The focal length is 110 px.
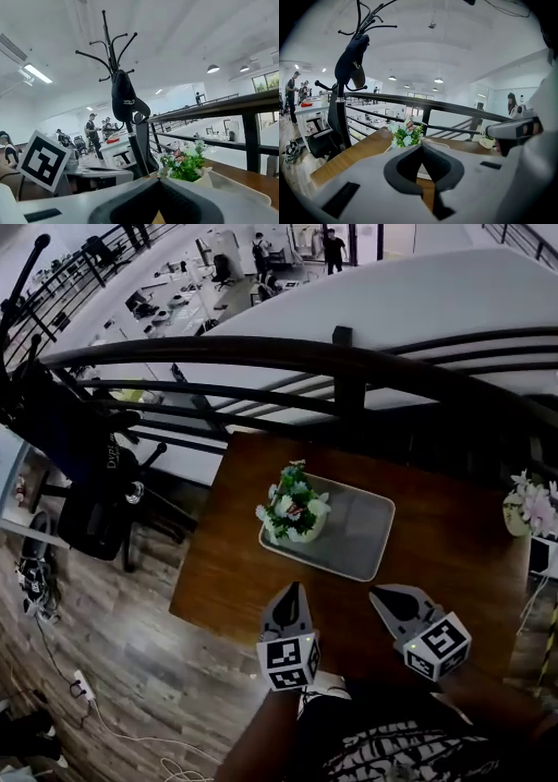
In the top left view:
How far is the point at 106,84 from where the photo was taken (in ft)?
14.094

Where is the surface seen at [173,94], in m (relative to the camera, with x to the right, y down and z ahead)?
(1.472, -0.809, 4.775)

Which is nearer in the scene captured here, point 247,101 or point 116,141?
point 247,101

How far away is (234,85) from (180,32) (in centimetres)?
384.3

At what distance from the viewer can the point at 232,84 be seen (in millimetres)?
4336

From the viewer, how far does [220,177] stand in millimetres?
297

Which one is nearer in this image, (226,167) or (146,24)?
(226,167)

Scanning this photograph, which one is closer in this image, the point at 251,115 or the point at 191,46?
the point at 251,115

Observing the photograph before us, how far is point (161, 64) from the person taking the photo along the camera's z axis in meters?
4.195

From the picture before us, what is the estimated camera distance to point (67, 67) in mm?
3429

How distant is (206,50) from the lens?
3894 millimetres

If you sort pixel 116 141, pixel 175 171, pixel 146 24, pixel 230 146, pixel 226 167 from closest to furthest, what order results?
1. pixel 175 171
2. pixel 226 167
3. pixel 230 146
4. pixel 116 141
5. pixel 146 24

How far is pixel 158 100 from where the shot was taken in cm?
476.4

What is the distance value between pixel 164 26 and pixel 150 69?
5.353ft

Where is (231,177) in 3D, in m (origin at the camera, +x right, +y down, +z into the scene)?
(0.332, 0.236, 0.280)

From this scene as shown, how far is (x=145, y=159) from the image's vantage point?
121.6 cm

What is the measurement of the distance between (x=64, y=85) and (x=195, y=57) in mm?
5421

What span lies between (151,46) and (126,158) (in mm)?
3663

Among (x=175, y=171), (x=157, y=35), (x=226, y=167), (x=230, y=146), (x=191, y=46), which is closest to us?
(x=175, y=171)

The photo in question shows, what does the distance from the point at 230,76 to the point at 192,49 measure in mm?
2527

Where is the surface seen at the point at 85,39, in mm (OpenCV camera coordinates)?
(-1461, -1898, 2625)

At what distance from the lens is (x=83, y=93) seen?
13.769ft

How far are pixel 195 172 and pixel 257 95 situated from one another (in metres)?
0.356
